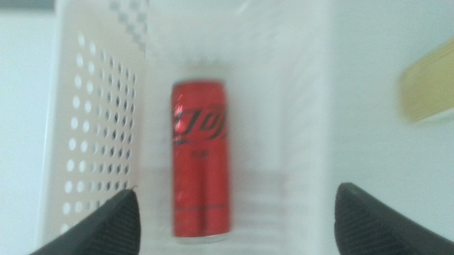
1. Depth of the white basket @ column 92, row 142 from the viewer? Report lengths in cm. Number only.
23.5
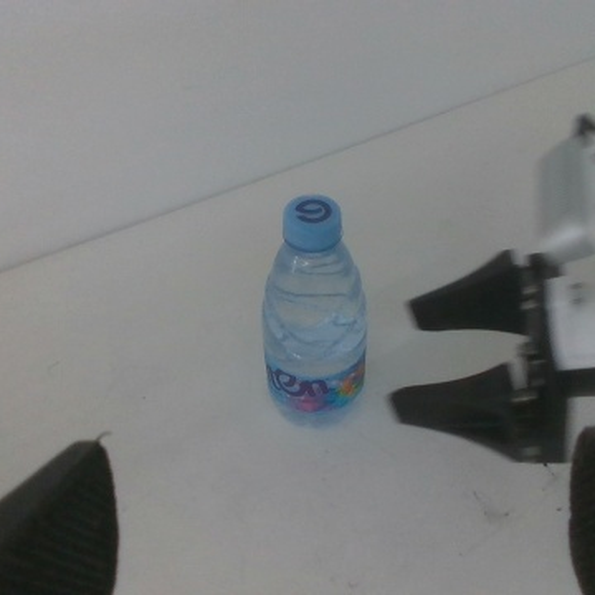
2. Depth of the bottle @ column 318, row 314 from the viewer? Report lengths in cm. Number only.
42.1
